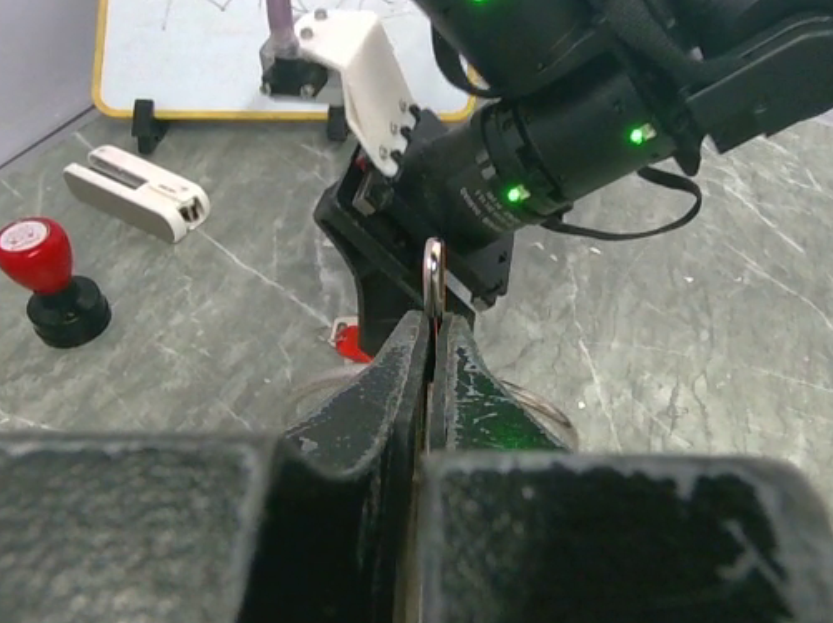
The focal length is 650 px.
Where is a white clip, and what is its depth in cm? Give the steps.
Pixel: (122, 183)
Endpoints: (122, 220), (149, 163)
Apparent span = √((149 − 122)² + (220 − 163)²) = 63 px
Real span ≈ 4.4 cm
Depth = focal length × real span / apparent span = 650 × 4.4 / 63 = 45.4 cm
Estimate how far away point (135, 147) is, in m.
0.514
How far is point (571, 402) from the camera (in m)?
0.376
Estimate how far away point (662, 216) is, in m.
0.495
